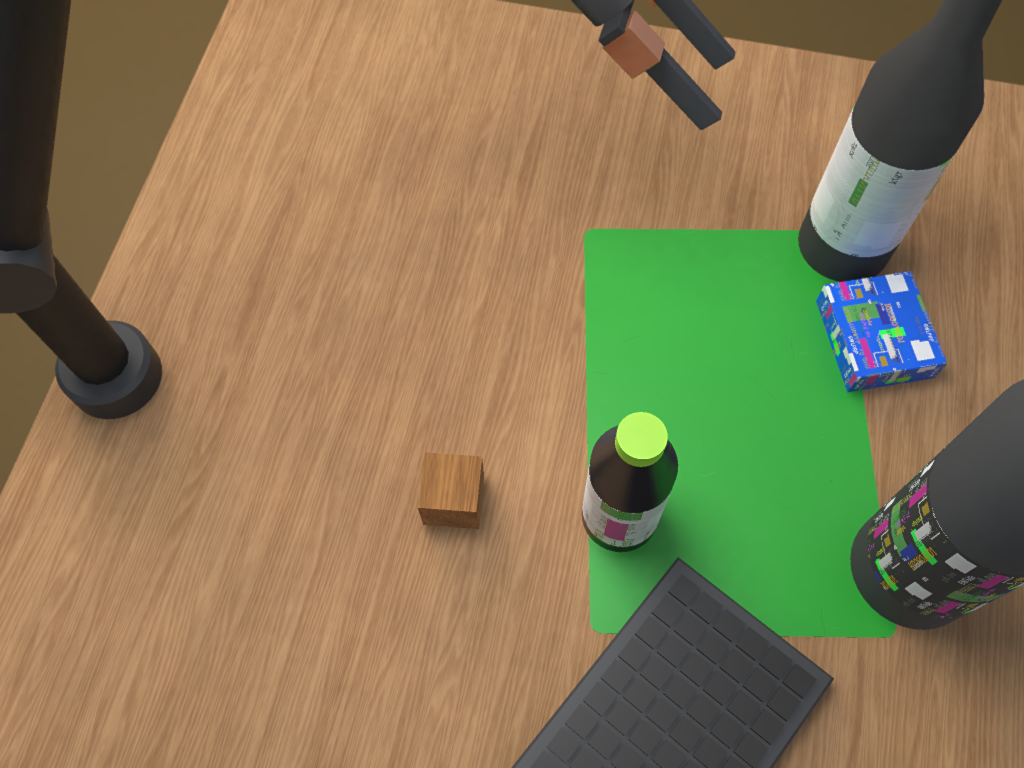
i need the depth for the bottle at pixel 628,483
A. 61.2 centimeters
B. 90.6 centimeters
A.
How far back from the lens is the box at pixel 880,331?
A. 76.5 centimeters
B. 159.5 centimeters
C. 332.5 centimeters
A.
In this picture, how far from the camera is the cube at pixel 451,490?
A. 144.6 centimeters
B. 70.2 centimeters
B.
